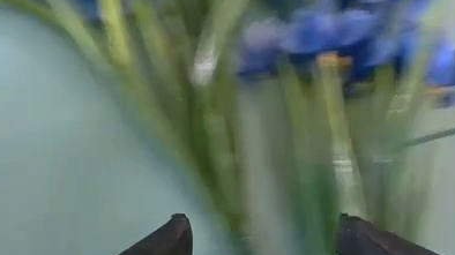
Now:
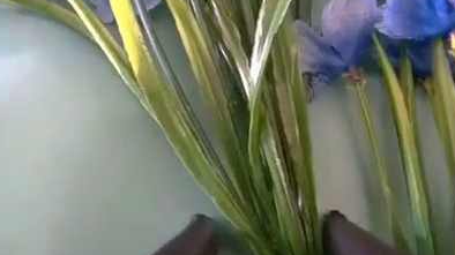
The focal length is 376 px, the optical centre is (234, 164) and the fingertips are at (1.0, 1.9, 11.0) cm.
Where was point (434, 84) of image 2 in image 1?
[314, 83]
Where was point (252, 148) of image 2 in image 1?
[201, 119]
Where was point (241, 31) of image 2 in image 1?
[191, 40]
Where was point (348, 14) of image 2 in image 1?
[262, 34]
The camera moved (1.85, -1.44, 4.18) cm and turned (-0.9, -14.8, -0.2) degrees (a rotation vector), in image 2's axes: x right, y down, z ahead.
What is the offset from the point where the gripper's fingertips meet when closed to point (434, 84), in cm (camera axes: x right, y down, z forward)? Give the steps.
In image 1: (314, 83)
Lens distortion: small
With the camera's turn undone = (314, 83) rotated by (0.9, 14.8, 0.2) degrees = (425, 69)
Shift in y = 69 − 84 = -15 px
Pixels from centre = 69 − 164 = -95 px
Depth = (focal length × move down − pixels from centre × move ahead) / shift = (376 × (-1.44) − (-95) × 4.18) / (-15) = (-541.44 − (-397.1)) / (-15) = -144.34 / (-15) = 9.6 cm
Right of the camera = (x − centre x) × depth / focal length = (434 − 234) × 9.6 / 376 = 5.1 cm
Down from the camera = (y − centre y) × depth / focal length = (84 − 164) × 9.6 / 376 = -2.0 cm
Offset = (right, down, depth) − fingertips = (5.1, -2.0, 9.6) − (1.0, 1.9, 11.0) = (4.1, -3.9, -1.4) cm
Between the fingers? no
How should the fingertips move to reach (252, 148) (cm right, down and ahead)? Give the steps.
In image 1: (201, 119)
Lens distortion: small
With the camera's turn undone = (201, 119) rotated by (0.9, 14.8, 0.2) degrees = (299, 112)
Shift in x = 299 − 252 = 47 px
Pixels from centre = 299 − 234 = 65 px
Depth = (focal length × move right − pixels from centre × move ahead) / shift = (376 × 1.85 − 65 × 4.18) / 47 = (695.6 − 271.7) / 47 = 423.9 / 47 = 9.0 cm
Right of the camera = (x − centre x) × depth / focal length = (252 − 234) × 9.0 / 376 = 0.4 cm
Down from the camera = (y − centre y) × depth / focal length = (148 − 164) × 9.0 / 376 = -0.4 cm
Offset = (right, down, depth) − fingertips = (0.4, -0.4, 9.0) − (1.0, 1.9, 11.0) = (-0.6, -2.3, -2.0) cm
Between the fingers? no
